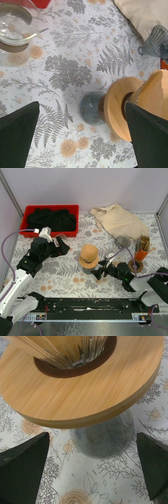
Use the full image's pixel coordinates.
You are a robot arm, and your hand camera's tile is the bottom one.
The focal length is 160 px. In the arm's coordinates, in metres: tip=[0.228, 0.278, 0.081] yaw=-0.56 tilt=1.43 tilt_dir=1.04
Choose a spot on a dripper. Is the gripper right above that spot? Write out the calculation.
Dripper: at (83, 389)
Spot straight below the gripper: (92, 436)
Offset right in the picture ≈ 0.009 m (as if seen from straight overhead; perspective puts the point's pixel left of the landing spot)
Offset up in the picture ≈ -0.001 m
Picture right, in the arm's axes = (cos(yaw), sin(yaw)) = (cos(-0.56), sin(-0.56)) = (0.847, -0.531)
Picture up, in the arm's axes = (-sin(yaw), cos(yaw)) = (0.531, 0.847)
Move = offset right × picture right + offset up × picture up = 0.009 × (0.847, -0.531) + (-0.001) × (0.531, 0.847) = (0.007, -0.006) m
Goal = tip + move = (0.228, 0.278) + (0.007, -0.006) = (0.235, 0.272) m
Distance to move = √(0.007² + (-0.006)²) = 0.009 m
Lined up (within 0.02 m)? 0.009 < 0.02, so yes
